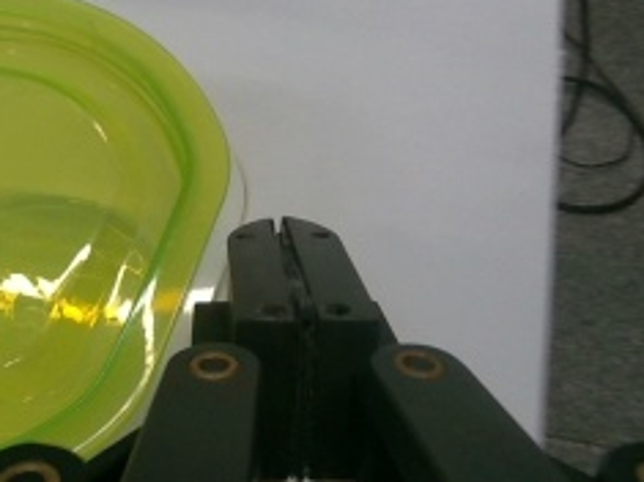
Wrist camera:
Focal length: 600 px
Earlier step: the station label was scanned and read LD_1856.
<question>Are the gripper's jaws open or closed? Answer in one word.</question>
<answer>Closed</answer>
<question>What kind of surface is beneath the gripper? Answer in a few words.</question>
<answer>A plain white tabletop</answer>
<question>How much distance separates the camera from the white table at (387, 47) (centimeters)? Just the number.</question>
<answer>20.9</answer>
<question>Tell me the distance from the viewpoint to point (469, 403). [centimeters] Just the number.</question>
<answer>6.7</answer>
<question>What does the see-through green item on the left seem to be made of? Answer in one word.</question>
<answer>Plastic</answer>
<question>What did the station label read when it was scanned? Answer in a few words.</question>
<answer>It read LD_1856</answer>
